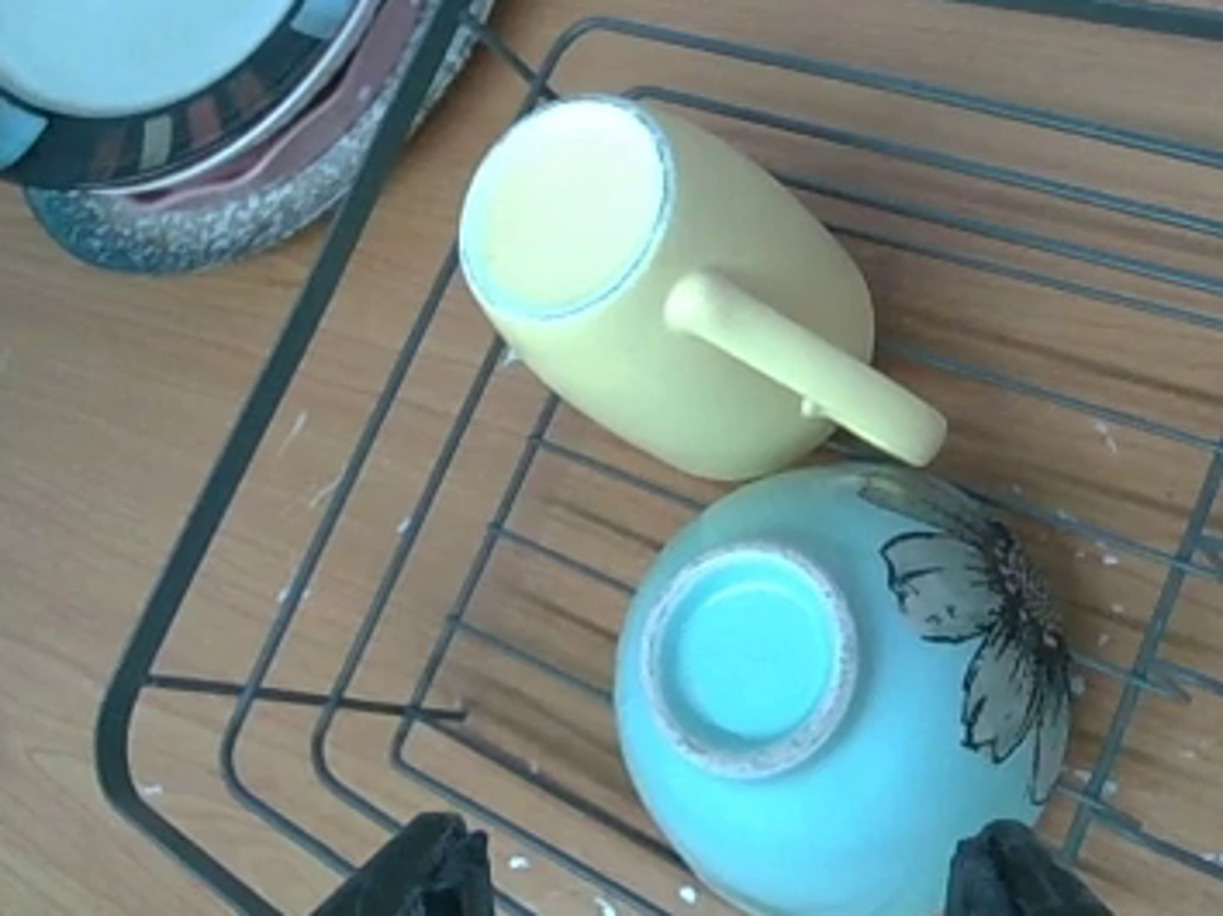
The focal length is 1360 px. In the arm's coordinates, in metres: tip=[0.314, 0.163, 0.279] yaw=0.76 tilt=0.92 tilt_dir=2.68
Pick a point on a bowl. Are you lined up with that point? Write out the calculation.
Bowl: at (848, 686)
Going straight down, the gripper lands at: (1188, 905)
Gap right in the picture ≈ -0.055 m
Gap up in the picture ≈ 0.044 m
Picture right, in the arm's axes = (cos(yaw), sin(yaw)) = (cos(0.76), sin(0.76)) = (0.725, 0.689)
Picture up, in the arm's axes = (-sin(yaw), cos(yaw)) = (-0.689, 0.725)
Move = gap right * picture right + gap up * picture up = -0.055 * (0.725, 0.689) + 0.044 * (-0.689, 0.725) = (-0.070, -0.006) m
Goal = tip + move = (0.314, 0.163) + (-0.070, -0.006) = (0.244, 0.157) m
Length of the move = sqrt((-0.070)^2 + (-0.006)^2) = 0.070 m
Lined up (within 0.02 m)? 0.070 >= 0.02, so no
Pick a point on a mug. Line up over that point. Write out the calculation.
Mug: at (661, 281)
Going straight down, the gripper lands at: (1188, 905)
Gap right in the picture ≈ -0.082 m
Gap up in the picture ≈ 0.129 m
Picture right, in the arm's axes = (cos(yaw), sin(yaw)) = (cos(0.76), sin(0.76)) = (0.725, 0.689)
Picture up, in the arm's axes = (-sin(yaw), cos(yaw)) = (-0.689, 0.725)
Move = gap right * picture right + gap up * picture up = -0.082 * (0.725, 0.689) + 0.129 * (-0.689, 0.725) = (-0.148, 0.037) m
Goal = tip + move = (0.314, 0.163) + (-0.148, 0.037) = (0.166, 0.200) m
Length of the move = sqrt((-0.148)^2 + 0.037^2) = 0.153 m
Lined up before the move (within 0.02 m)? 0.153 >= 0.02, so no
